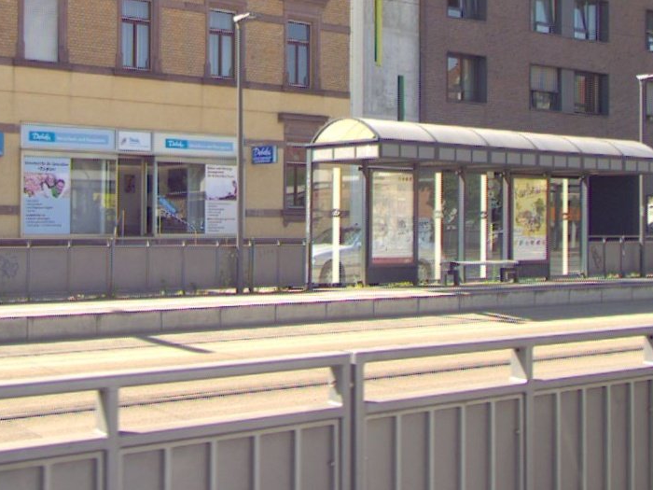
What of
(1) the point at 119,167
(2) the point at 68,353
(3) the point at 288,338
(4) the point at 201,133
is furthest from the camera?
(1) the point at 119,167

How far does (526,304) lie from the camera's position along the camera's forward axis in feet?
55.6

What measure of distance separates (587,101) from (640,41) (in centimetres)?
426

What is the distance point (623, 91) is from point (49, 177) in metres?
26.7

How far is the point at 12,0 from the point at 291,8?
31.8 feet

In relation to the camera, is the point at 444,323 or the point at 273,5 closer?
the point at 444,323

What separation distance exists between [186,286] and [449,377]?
6828 millimetres

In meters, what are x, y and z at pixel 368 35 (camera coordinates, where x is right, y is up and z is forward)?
(1.33, 6.86, 31.99)

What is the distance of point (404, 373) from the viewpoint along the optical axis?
374 inches

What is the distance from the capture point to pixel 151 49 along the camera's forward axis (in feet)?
85.6

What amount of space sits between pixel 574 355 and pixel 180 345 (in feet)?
14.6

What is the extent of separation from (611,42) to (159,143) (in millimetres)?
22278

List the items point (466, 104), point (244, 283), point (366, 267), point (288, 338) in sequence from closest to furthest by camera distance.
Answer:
point (288, 338)
point (244, 283)
point (366, 267)
point (466, 104)

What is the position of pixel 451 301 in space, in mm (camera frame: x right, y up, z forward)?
(2055, -921, 16579)

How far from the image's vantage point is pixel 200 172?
90.2 feet

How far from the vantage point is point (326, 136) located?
16.7 meters

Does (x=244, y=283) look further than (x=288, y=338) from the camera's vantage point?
Yes

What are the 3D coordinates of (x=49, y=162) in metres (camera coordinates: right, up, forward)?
(-7.42, 2.10, 23.85)

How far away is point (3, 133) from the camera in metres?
23.0

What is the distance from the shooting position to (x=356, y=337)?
39.7 feet

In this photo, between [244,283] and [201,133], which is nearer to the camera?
[244,283]

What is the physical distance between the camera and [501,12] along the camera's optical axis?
36165 mm

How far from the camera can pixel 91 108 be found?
2480 centimetres
